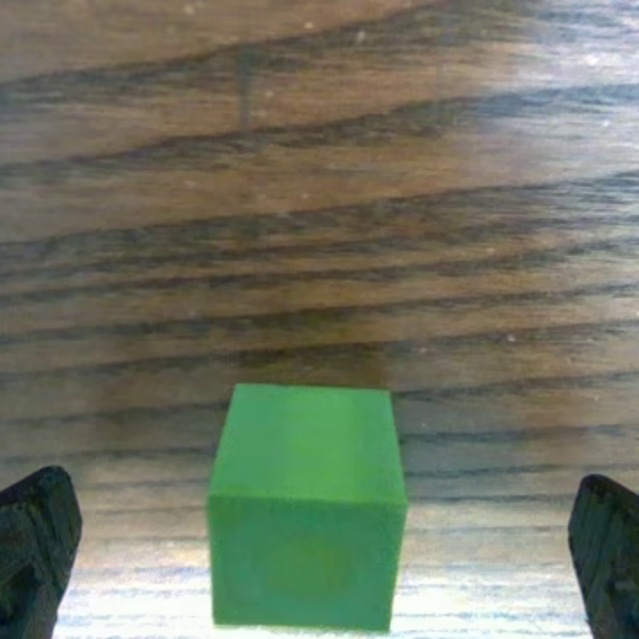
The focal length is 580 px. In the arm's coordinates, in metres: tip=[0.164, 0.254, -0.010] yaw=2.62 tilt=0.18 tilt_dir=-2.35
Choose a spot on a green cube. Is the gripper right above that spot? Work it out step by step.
Green cube: pixel (300, 506)
Going straight down, the gripper lands at: (326, 497)
Offset right in the image ≈ -0.002 m
Offset up in the image ≈ 0.015 m
Image right, in the arm's axes = (cos(yaw), sin(yaw)) = (cos(2.62), sin(2.62)) = (-0.867, 0.498)
Image up, in the arm's axes = (-sin(yaw), cos(yaw)) = (-0.498, -0.867)
Move = offset right × image right + offset up × image up = -0.002 × (-0.867, 0.498) + 0.015 × (-0.498, -0.867) = (-0.006, -0.014) m
New position = tip + move = (0.164, 0.254) + (-0.006, -0.014) = (0.158, 0.240) m
Distance to move = √((-0.006)² + (-0.014)²) = 0.015 m
Lined up (within 0.02 m)? 0.015 < 0.02, so yes
